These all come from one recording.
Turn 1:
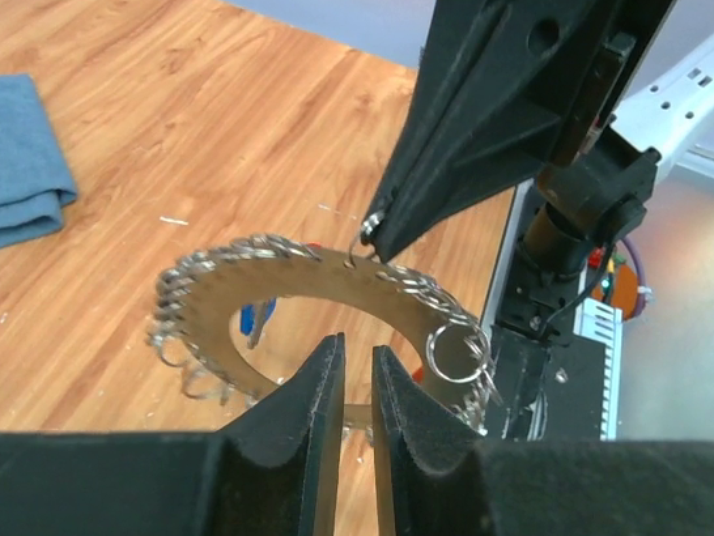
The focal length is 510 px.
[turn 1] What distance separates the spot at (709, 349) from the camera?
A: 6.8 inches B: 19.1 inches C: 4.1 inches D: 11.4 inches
B
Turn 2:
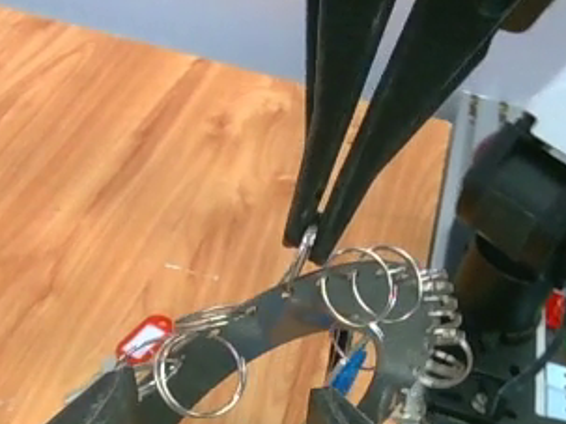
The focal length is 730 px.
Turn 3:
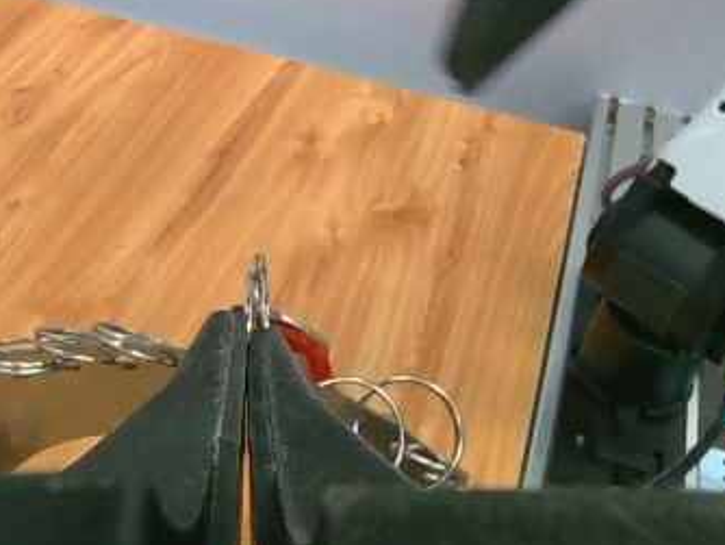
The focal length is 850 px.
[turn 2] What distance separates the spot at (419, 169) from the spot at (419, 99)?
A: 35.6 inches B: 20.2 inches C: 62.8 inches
B
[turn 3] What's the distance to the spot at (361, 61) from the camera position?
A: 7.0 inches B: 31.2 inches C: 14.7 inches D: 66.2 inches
B
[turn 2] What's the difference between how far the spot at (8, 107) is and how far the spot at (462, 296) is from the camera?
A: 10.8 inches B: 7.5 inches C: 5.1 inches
C
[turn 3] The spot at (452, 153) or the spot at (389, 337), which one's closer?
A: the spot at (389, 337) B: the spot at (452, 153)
A
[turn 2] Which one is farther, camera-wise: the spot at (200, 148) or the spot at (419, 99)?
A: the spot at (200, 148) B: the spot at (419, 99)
A
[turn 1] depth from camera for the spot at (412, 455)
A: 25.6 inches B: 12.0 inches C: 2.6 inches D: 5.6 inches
C
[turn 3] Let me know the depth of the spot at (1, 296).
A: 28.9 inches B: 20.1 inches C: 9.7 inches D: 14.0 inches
B
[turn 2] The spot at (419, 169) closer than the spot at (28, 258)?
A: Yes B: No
B
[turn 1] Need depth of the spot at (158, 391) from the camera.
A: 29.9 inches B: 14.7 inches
B
